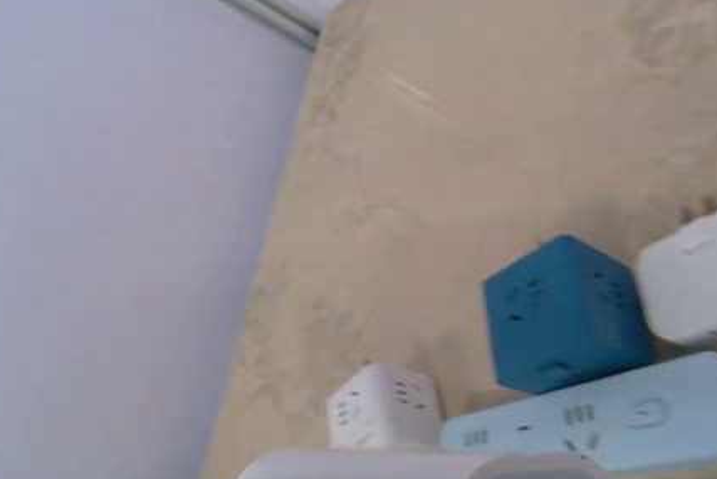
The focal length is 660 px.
If a line-scan sensor read this frame column by column starting from the right edge, which would it capture first, the small white cube at (x=385, y=409) or the dark blue cube at (x=568, y=326)?
The dark blue cube
Is pulling the plug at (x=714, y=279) to the right in the photo a way to move it away from the dark blue cube at (x=568, y=326)?
Yes
Going left to right through the image, is the plug the first of the small white cube at (x=385, y=409) and the plug you would count?
No
Once the picture is rotated 180 degrees, which would have the larger top-origin y pixel value, the plug or the small white cube at (x=385, y=409)?
The plug
